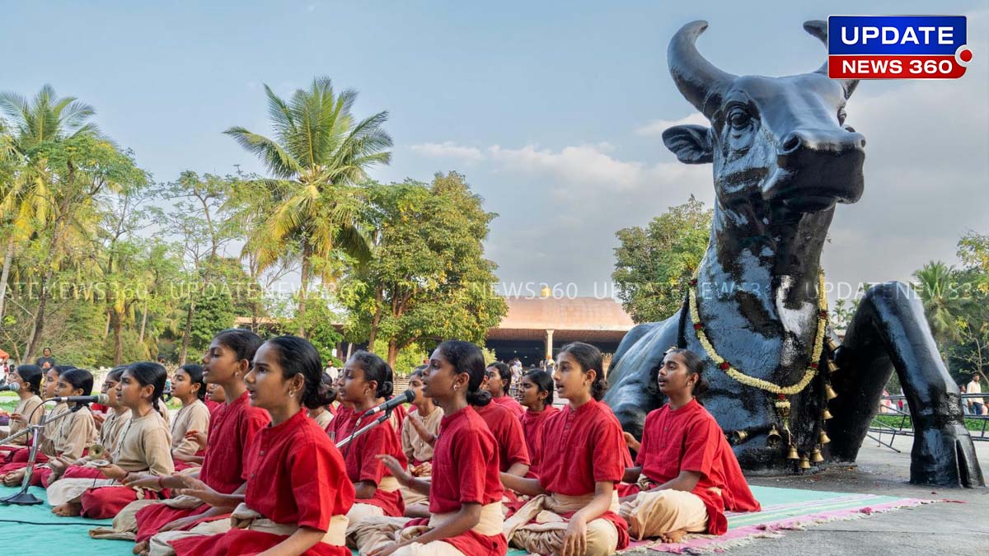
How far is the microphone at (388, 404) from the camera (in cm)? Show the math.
Edges: (362, 416), (413, 390)
Real size across the view ≈ 22.4 cm
Size in pixels = √((413 - 362)² + (416 - 390)²) = 57 px
Focal length ≈ 830 px
Depth = focal length × real size / size in pixels = 830 × 22.4 / 57 = 326.2 cm
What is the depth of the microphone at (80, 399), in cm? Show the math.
Edges: (46, 399), (107, 399)
Real size across the view ≈ 36.3 cm
Size in pixels = 107 - 46 = 61 px
Depth = focal length × real size / size in pixels = 830 × 36.3 / 61 = 493.9 cm
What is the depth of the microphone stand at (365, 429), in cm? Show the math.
Edges: (337, 448), (386, 414)
Real size across the view ≈ 25.1 cm
Size in pixels = √((386 - 337)² + (448 - 414)²) = 60 px
Depth = focal length × real size / size in pixels = 830 × 25.1 / 60 = 347.2 cm
